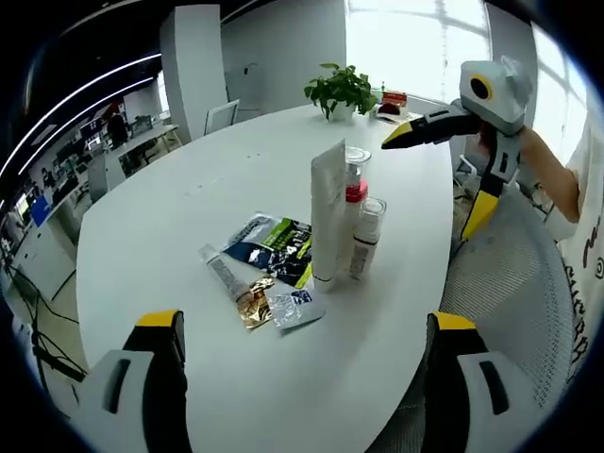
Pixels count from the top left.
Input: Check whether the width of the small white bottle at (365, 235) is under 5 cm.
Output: yes
